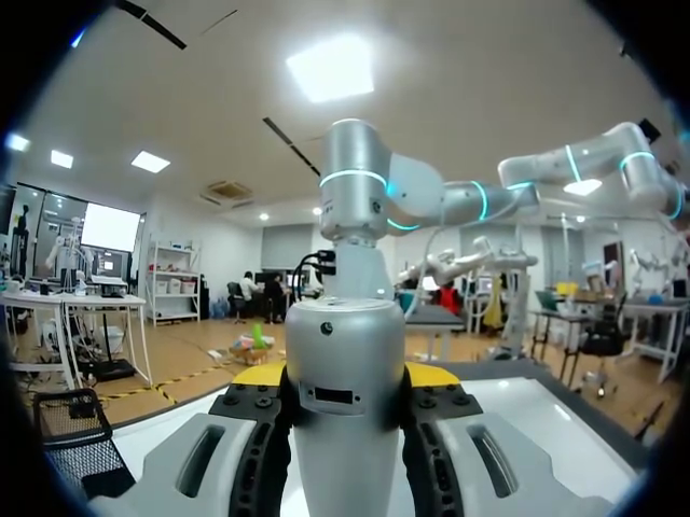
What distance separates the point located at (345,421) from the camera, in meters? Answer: That's 0.07 meters.
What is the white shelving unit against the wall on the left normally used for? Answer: It is normally used for storing things and keeping them organised.
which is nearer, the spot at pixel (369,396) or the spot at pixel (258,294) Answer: I'd say the spot at pixel (369,396).
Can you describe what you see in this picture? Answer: A wide fisheye view shows a silver robot arm with glowing blue rings in front of you, in a bright, cluttered workshop or lab with more robot arms, tables, shelves and people in the background.
